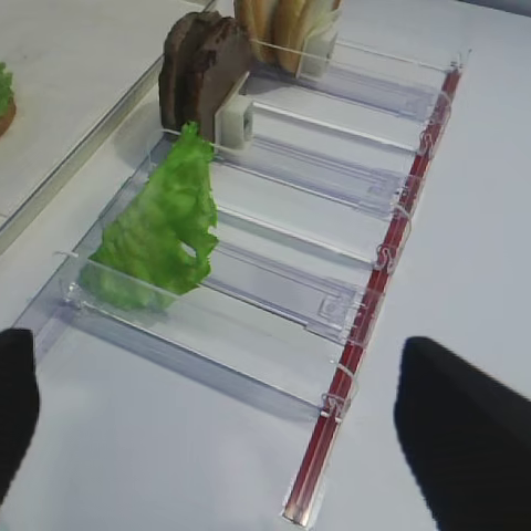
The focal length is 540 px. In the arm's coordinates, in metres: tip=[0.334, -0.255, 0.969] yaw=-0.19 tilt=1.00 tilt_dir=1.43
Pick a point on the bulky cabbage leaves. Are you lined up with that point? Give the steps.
Bulky cabbage leaves: at (160, 220)
Where the gripper would land if lowered vertically: (245, 509)
Offset right in the picture ≈ -0.042 m
Offset up in the picture ≈ 0.132 m
Picture right, in the arm's axes = (cos(yaw), sin(yaw)) = (cos(-0.19), sin(-0.19)) = (0.982, -0.189)
Picture up, in the arm's axes = (-sin(yaw), cos(yaw)) = (0.189, 0.982)
Move = offset right × picture right + offset up × picture up = -0.042 × (0.982, -0.189) + 0.132 × (0.189, 0.982) = (-0.016, 0.138) m
Goal = tip + move = (0.334, -0.255) + (-0.016, 0.138) = (0.318, -0.117) m
Distance to move = √((-0.016)² + 0.138²) = 0.139 m
Lined up (within 0.02 m)? 0.139 ≥ 0.02, so no
